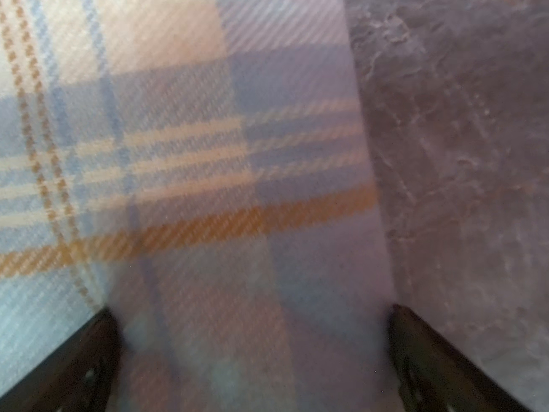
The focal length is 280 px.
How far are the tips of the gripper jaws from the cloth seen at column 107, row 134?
7.5 cm.

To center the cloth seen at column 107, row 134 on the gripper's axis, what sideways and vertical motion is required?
Left by 4.6 cm, then up by 5.6 cm.

